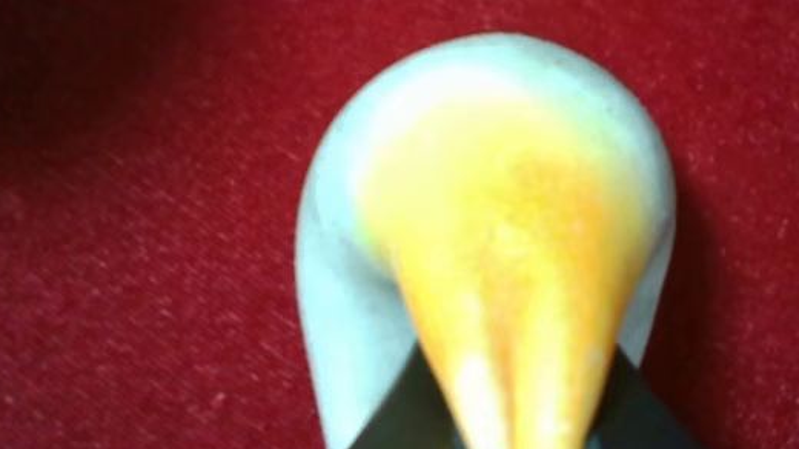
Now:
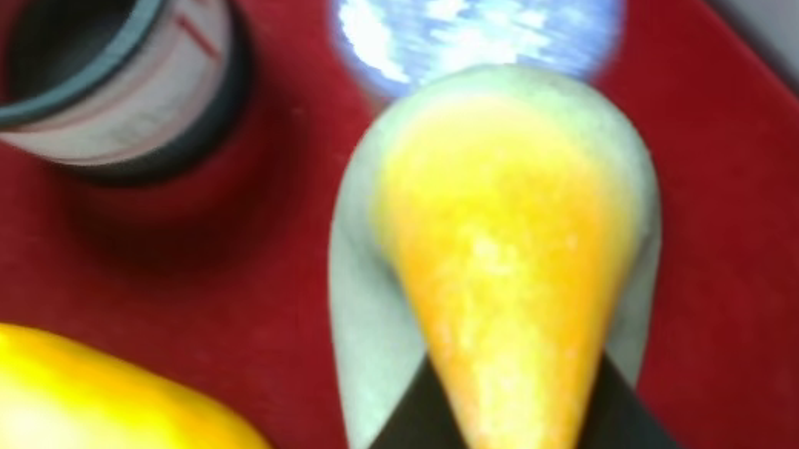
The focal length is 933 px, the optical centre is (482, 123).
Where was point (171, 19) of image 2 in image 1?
out of view
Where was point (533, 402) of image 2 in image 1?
moved
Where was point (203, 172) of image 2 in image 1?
out of view
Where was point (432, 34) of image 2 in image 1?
out of view
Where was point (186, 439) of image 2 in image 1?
out of view
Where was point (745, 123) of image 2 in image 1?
out of view
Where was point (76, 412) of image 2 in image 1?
out of view
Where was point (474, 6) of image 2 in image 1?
out of view
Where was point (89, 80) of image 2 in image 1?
out of view
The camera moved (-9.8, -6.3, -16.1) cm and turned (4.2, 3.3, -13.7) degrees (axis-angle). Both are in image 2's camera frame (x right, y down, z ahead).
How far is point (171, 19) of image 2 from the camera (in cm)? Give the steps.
In image 1: out of view, so can't triangulate
Depth: about 23.8 cm
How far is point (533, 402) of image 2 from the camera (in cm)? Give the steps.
In image 1: it moved, so can't triangulate
Depth: about 8.2 cm
